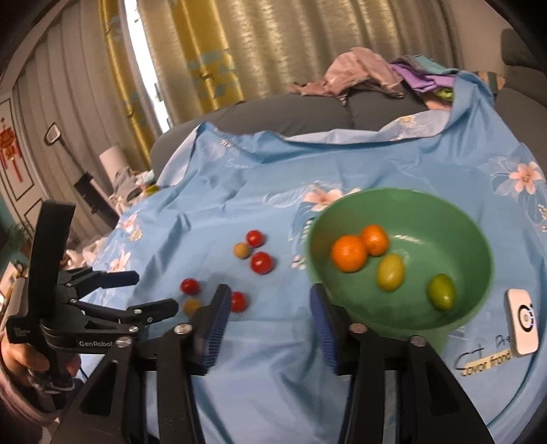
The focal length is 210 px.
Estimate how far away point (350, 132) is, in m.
0.52
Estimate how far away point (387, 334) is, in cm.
10.8
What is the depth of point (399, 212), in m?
0.25
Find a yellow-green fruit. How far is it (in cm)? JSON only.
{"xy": [390, 273], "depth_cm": 20.3}
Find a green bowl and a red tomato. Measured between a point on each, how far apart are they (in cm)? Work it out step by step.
Green bowl: at (434, 236), depth ≈ 21.9 cm
Red tomato: at (261, 261), depth ≈ 27.8 cm
Offset across the image ≈ 23.1 cm
Depth offset = 27.8 - 21.9 = 5.9 cm
Straight-line distance = √(offset across the image² + depth offset²) = √(23.1² + 5.9²) = 23.8 cm
